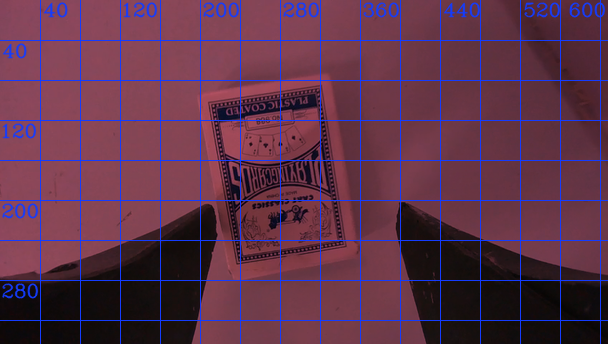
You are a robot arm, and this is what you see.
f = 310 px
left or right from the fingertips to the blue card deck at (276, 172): Left.
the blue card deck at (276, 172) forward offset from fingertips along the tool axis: 0.016 metres.
